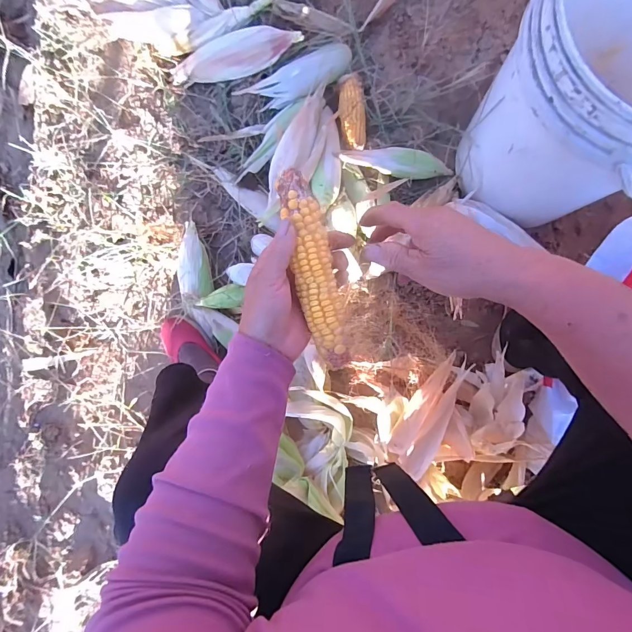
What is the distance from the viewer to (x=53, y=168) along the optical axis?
2.630 ft

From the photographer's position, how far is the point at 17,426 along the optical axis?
0.833 metres

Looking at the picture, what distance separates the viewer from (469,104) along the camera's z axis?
742mm

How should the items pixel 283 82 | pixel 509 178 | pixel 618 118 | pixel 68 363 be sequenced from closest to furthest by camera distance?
pixel 618 118, pixel 509 178, pixel 283 82, pixel 68 363

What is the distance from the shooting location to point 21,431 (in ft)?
2.725

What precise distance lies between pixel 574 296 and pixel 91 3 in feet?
3.243

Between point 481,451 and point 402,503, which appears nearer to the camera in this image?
point 402,503

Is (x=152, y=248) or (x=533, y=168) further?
(x=152, y=248)

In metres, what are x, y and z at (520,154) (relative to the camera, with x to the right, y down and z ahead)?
(0.300, -0.236, 0.532)

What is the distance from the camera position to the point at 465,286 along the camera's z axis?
277mm

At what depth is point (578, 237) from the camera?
76.2cm

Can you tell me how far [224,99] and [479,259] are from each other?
71.8 cm

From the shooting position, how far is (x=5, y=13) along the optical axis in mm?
844

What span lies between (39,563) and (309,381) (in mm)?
706

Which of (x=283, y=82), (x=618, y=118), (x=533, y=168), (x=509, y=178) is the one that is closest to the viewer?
(x=618, y=118)

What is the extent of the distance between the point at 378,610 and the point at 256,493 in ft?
0.399

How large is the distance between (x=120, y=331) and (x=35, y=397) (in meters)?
0.242

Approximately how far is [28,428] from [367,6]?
1213mm

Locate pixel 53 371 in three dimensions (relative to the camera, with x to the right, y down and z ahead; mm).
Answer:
(-601, 127, 830)

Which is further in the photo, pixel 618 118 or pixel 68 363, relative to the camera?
pixel 68 363

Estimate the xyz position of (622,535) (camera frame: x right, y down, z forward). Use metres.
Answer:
(0.270, 0.193, 0.318)

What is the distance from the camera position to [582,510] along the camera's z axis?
0.355 meters

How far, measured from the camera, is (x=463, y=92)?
0.731 meters
